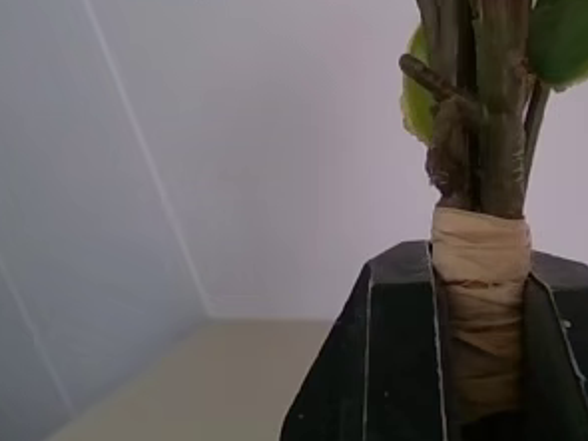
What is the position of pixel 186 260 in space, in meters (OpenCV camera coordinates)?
(-0.121, 0.045, 0.937)

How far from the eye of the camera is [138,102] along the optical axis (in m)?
0.88

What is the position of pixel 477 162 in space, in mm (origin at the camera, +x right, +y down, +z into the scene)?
(21, -7, 88)

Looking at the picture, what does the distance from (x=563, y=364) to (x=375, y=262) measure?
0.03 metres

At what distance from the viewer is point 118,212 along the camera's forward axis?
97.1 cm

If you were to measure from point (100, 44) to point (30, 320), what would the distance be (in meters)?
0.49

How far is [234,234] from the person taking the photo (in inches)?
34.43

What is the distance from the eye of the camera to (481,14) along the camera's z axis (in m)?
0.09

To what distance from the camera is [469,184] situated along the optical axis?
8.8cm

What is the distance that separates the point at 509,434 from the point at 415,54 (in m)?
0.05

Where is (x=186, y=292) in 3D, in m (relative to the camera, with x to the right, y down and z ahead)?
(-0.123, 0.084, 0.961)

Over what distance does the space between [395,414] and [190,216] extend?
2.784 feet

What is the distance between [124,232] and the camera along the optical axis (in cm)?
98.3

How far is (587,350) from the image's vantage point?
0.228 ft

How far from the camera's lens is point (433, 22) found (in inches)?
3.54

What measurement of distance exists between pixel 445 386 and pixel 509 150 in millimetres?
32

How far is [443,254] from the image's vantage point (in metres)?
0.09
